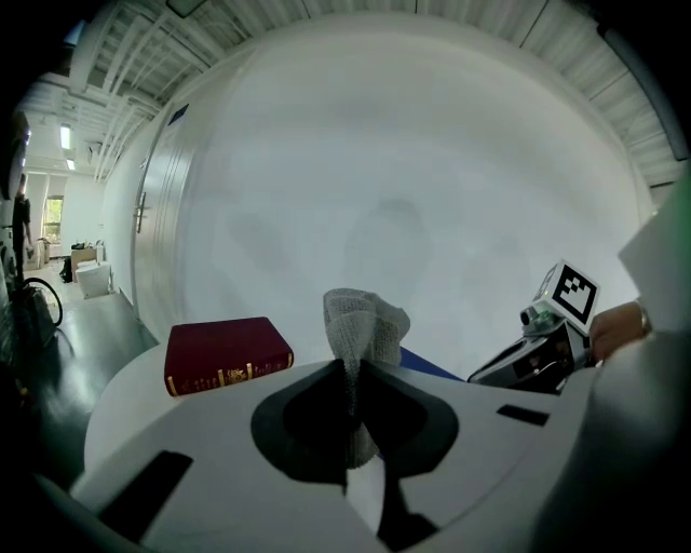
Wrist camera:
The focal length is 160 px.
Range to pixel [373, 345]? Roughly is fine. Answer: Roughly 0.11 meters.
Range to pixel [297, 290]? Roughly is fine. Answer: Roughly 0.49 meters.
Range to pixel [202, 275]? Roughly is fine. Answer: Roughly 0.57 meters.
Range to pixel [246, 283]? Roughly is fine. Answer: Roughly 0.52 meters.
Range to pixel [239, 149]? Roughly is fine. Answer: Roughly 0.48 meters.
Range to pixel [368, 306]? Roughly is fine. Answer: Roughly 0.12 meters.
